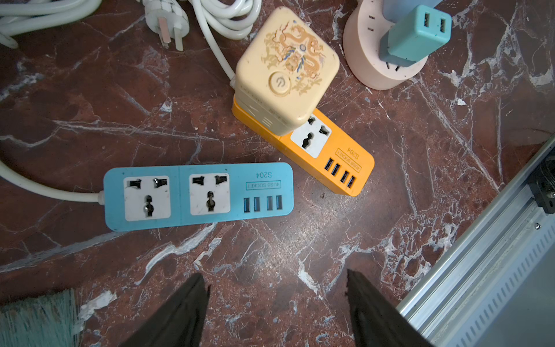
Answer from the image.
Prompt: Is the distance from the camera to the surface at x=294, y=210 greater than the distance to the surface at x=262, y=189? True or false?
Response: True.

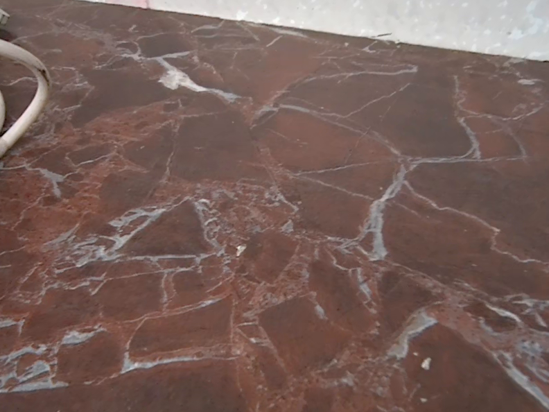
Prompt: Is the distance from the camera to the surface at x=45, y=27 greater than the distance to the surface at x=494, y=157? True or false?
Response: True.

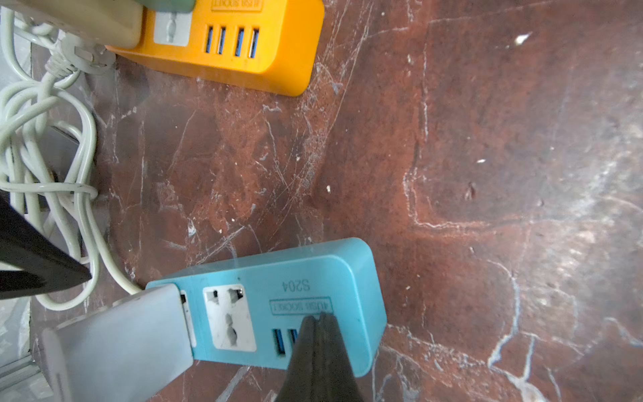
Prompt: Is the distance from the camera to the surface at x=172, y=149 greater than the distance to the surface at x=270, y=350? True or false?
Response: True.

